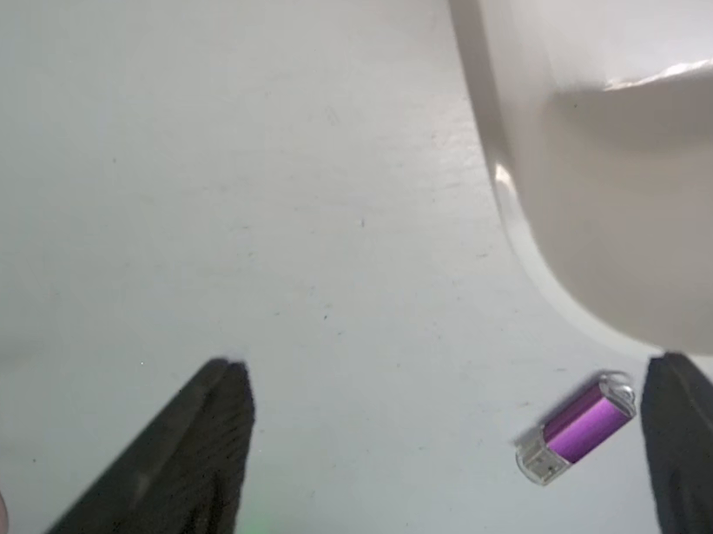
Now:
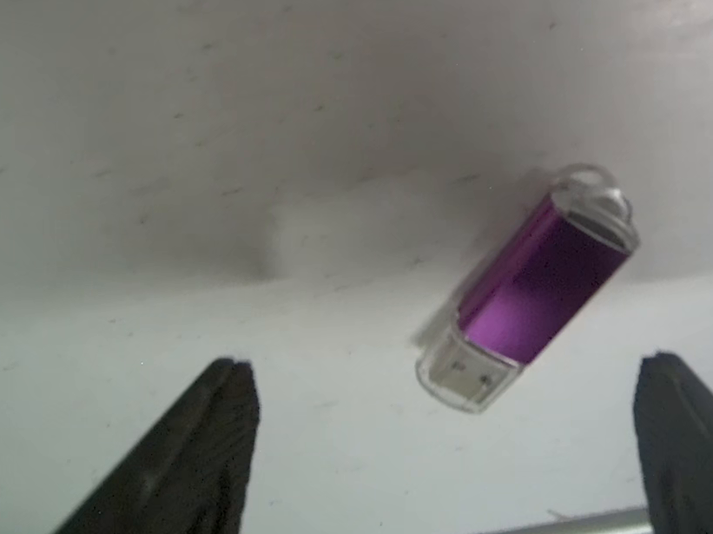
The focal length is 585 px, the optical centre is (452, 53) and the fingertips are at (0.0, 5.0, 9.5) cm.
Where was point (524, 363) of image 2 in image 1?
[572, 462]
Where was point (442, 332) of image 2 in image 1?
[532, 440]
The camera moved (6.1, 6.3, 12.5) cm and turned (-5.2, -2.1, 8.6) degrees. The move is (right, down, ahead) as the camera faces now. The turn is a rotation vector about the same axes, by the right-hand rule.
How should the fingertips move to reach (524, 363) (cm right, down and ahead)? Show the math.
In image 1: (572, 462)
Lens distortion: small, but non-square pixels can throw off triangulation
Estimated depth ~ 11.1 cm
Right of the camera ~ 1.4 cm
Down from the camera ~ 5.5 cm
Offset = (right, down, depth) - fingertips = (1.4, 5.5, 11.1) - (0.0, 5.0, 9.5) = (1.4, 0.5, 1.6) cm
Would closing now pinch that exact spot? maybe
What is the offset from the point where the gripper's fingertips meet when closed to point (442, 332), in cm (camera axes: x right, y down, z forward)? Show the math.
In image 1: (532, 440)
Lens distortion: small
Without the rotation = (532, 440) rotated by (5.2, 2.1, -8.6) degrees = (600, 354)
Parallax in x = 600 - 442 = 158 px
Pixels from centre = 600 - 452 = 148 px
Depth = (focal length * move right - pixels from centre * move ahead) / parallax = (585 * 6.1 - 148 * 12.5) / 158 = (3568.5 - 1850) / 158 = 1718.5 / 158 = 10.9 cm
Right of the camera ~ -0.2 cm
Down from the camera ~ 4.9 cm
Offset = (right, down, depth) - fingertips = (-0.2, 4.9, 10.9) - (0.0, 5.0, 9.5) = (-0.2, -0.1, 1.4) cm
Would closing now pinch that exact spot? maybe
